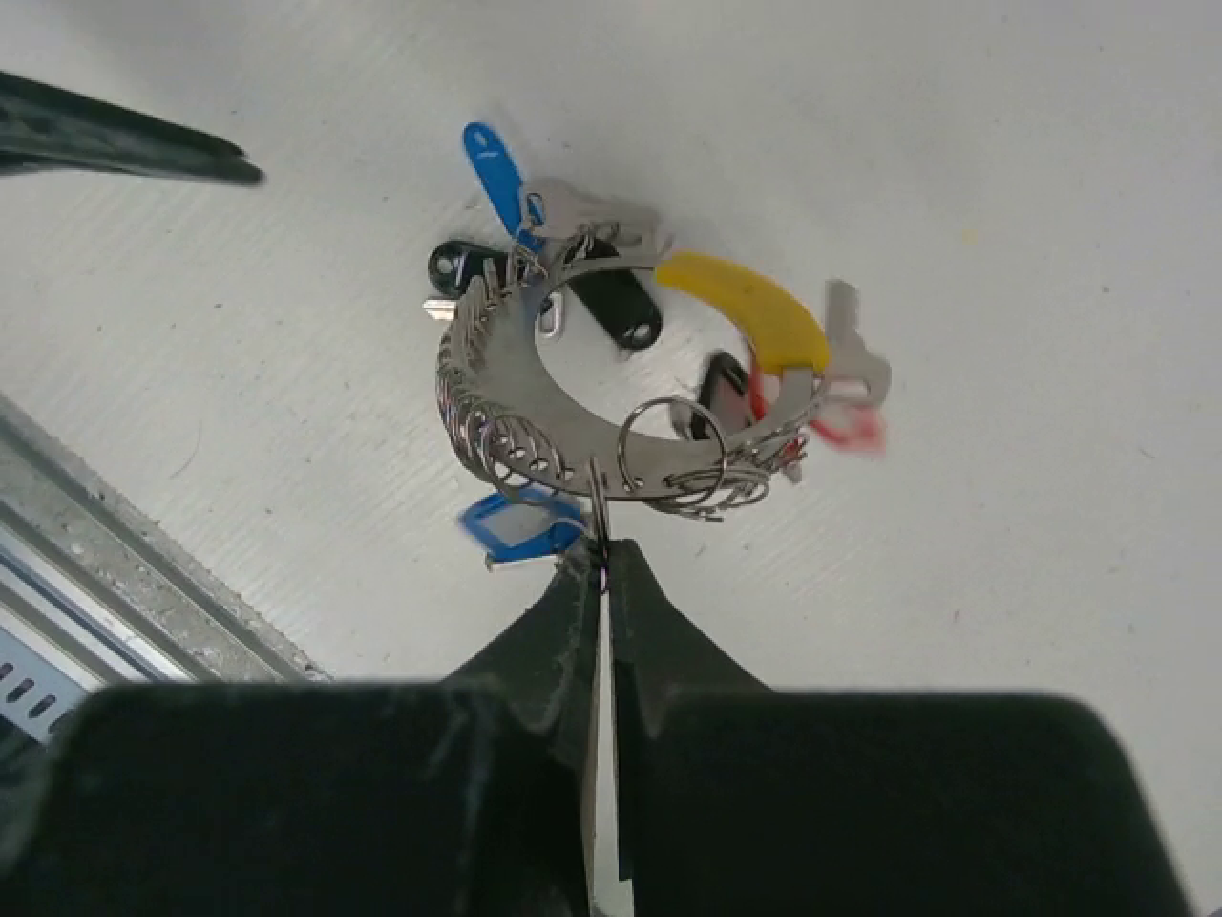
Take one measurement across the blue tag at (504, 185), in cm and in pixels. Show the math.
True size ≈ 5.0 cm
Edge pixels: (473, 123), (537, 252)
Apparent size = sqrt((537 - 473)^2 + (252 - 123)^2) = 144 px
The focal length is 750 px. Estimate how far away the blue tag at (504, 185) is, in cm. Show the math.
Depth = focal length * true size / apparent size = 750 * 5.0 / 144 = 26.0 cm
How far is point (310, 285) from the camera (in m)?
0.280
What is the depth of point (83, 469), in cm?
30.2
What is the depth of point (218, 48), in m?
0.253
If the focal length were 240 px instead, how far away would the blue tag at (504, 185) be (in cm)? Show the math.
Depth = focal length * true size / apparent size = 240 * 5.0 / 144 = 8.3 cm
